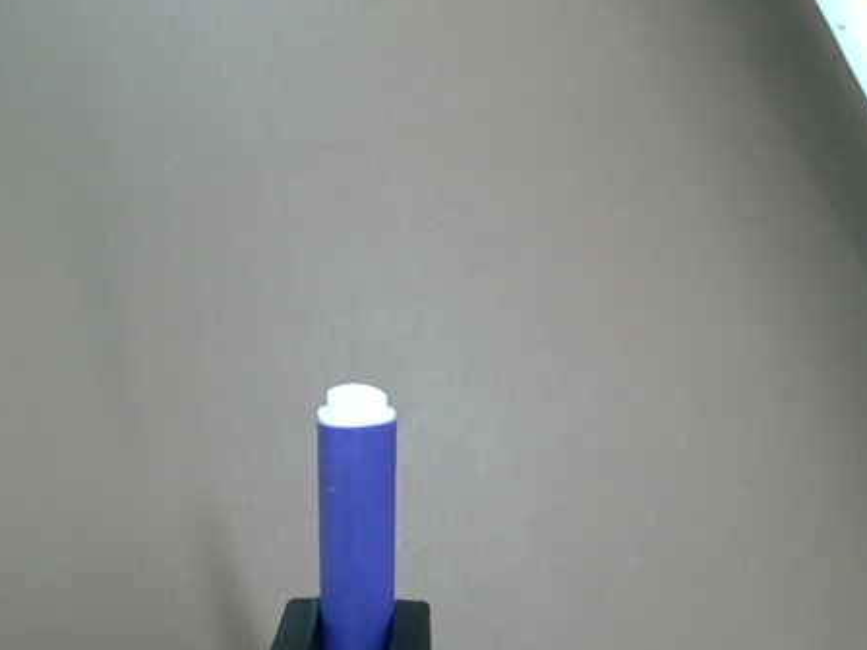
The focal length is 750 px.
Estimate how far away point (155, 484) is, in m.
0.37
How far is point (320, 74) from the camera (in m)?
0.44
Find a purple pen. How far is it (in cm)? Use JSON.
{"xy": [355, 418], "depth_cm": 13.9}
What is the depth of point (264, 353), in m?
0.39
